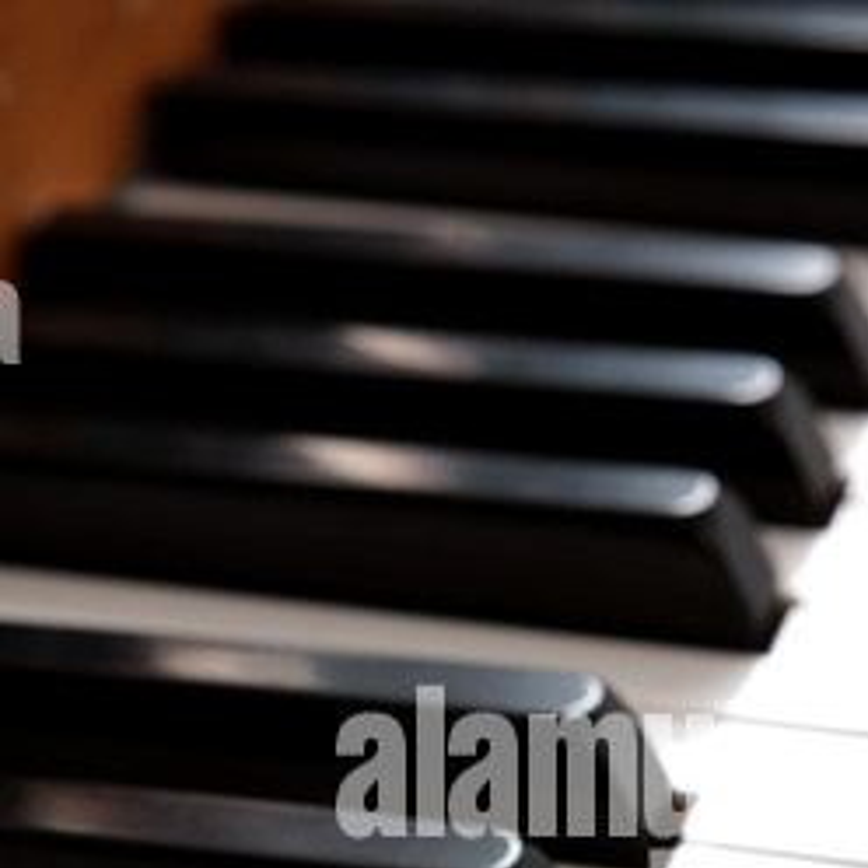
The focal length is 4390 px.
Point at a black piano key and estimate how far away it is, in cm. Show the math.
Location: (474, 278)
Opposite edges: (26, 243), (866, 313)
Apparent span = √((866 - 26)² + (313 - 243)²) = 843 px
Actual span ≈ 8.5 cm
Distance from the camera = focal length · actual span / apparent span = 4390 · 8.5 / 843 = 44.3 cm
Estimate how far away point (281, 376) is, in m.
0.424
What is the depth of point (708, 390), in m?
0.417
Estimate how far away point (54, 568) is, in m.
0.413
